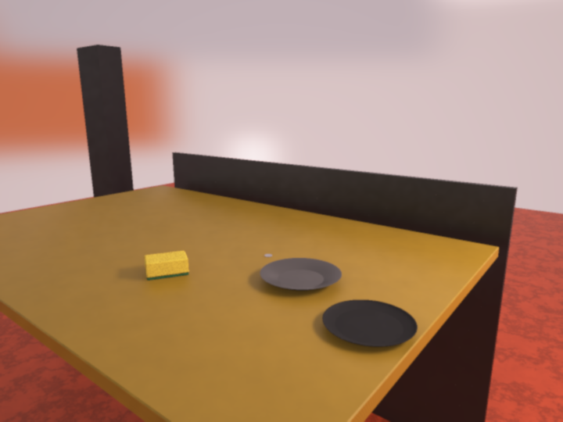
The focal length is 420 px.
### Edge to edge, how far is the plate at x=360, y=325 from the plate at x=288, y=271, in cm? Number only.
6.0

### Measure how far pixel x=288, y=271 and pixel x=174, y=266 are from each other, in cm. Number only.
25.5

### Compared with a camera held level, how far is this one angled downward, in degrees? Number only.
14

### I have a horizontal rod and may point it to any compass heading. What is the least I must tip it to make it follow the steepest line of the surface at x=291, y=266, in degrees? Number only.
21

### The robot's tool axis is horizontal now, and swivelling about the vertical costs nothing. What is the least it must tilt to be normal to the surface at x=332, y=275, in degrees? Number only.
69

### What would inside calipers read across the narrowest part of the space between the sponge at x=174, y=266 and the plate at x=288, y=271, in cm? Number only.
16.4

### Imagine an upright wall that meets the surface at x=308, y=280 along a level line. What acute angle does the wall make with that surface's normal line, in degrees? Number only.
0

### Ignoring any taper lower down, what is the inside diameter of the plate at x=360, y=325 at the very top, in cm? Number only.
15.6

